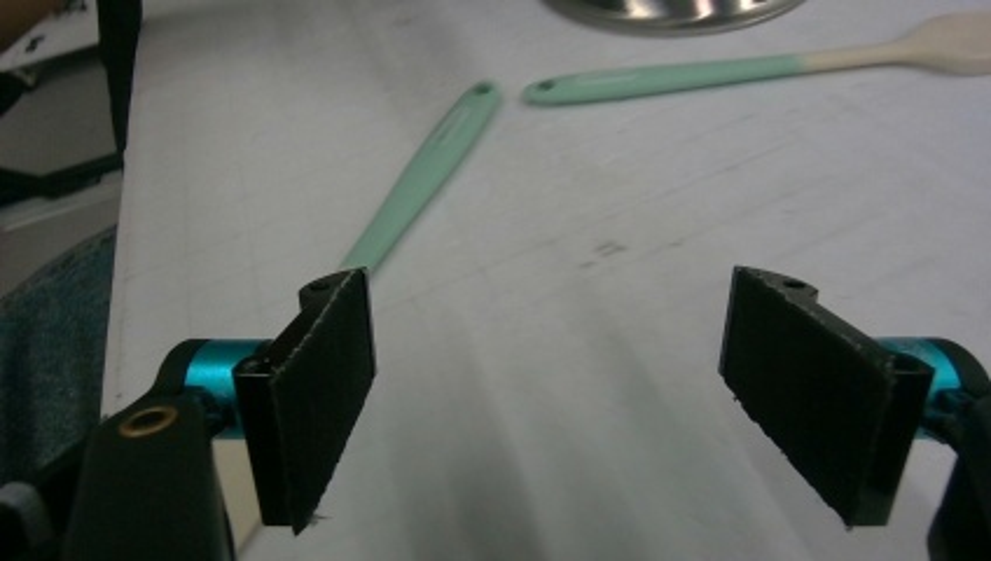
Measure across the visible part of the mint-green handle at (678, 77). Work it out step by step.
Physical size ≈ 11.0 cm
Opposite edges: (524, 93), (800, 66)
Apparent size = sqrt((800 - 524)^2 + (93 - 66)^2) = 277 px
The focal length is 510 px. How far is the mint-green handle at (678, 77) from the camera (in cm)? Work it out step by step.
Distance = focal length * physical size / apparent size = 510 * 11.0 / 277 = 20.3 cm
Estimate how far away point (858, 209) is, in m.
0.160
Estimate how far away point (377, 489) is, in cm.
12.8
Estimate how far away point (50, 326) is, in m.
0.250
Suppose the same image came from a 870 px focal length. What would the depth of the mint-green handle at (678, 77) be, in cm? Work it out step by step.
Distance = focal length * physical size / apparent size = 870 * 11.0 / 277 = 34.5 cm
